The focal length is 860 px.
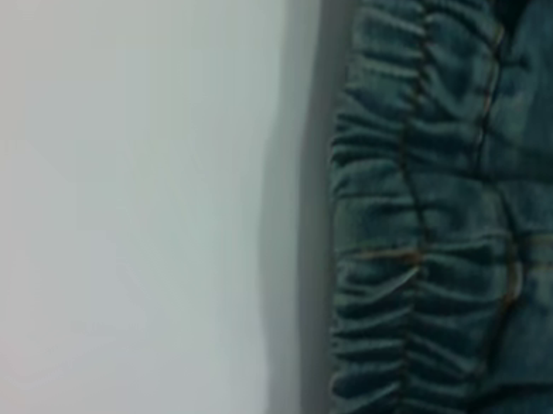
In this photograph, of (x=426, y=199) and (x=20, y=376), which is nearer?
(x=20, y=376)

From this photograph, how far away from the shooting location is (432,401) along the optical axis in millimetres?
207

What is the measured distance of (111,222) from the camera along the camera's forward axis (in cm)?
17.9

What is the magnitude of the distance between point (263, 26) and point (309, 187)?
3.9cm

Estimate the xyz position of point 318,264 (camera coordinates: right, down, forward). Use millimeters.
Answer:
(10, 14, 205)

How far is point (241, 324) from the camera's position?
0.632 ft

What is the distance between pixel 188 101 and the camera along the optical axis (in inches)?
7.51

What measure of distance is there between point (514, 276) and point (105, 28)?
0.11 m

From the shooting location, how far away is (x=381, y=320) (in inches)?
7.92

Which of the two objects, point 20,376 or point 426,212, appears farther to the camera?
point 426,212

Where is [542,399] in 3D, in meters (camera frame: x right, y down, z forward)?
(0.069, 0.050, 0.224)

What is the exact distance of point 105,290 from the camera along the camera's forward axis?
0.18 meters

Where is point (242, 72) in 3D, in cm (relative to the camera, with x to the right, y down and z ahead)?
(-0.8, -3.1, 19.8)

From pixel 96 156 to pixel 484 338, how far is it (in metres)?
0.10

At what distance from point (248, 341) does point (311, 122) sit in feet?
0.18

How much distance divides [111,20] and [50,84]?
2.0 cm

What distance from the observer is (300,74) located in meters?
0.21

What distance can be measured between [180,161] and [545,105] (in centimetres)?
9.8

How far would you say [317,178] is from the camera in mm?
207

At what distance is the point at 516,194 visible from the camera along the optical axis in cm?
21.9
